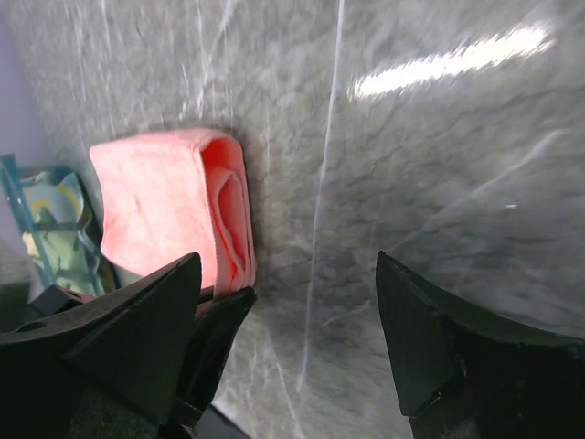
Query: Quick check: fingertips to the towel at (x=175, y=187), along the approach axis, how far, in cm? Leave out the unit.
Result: 9.2
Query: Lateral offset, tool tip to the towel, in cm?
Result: left by 8.0
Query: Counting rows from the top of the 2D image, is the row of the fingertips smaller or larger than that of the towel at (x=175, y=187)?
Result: larger
